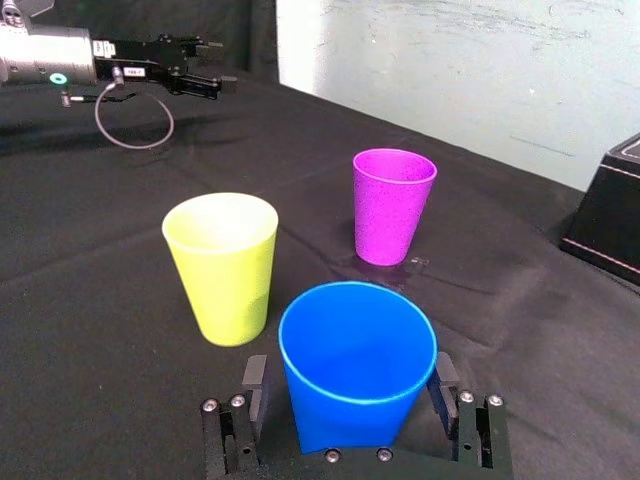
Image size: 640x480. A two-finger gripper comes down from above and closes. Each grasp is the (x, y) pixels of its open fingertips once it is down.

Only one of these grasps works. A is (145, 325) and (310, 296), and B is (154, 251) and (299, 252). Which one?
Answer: B

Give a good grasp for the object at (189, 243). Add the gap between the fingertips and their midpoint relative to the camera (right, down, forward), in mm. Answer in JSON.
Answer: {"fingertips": [[152, 269], [294, 252]], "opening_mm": 84, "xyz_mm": [-58, 8, 236]}

